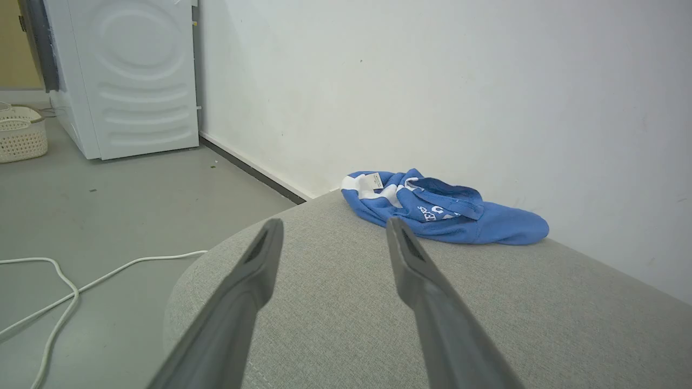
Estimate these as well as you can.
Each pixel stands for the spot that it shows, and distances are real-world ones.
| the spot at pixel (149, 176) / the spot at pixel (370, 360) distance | 135.8 cm. |
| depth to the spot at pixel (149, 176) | 121.6 cm. |
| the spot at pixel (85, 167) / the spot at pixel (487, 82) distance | 163.7 cm. |
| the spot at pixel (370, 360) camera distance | 22.7 cm. |
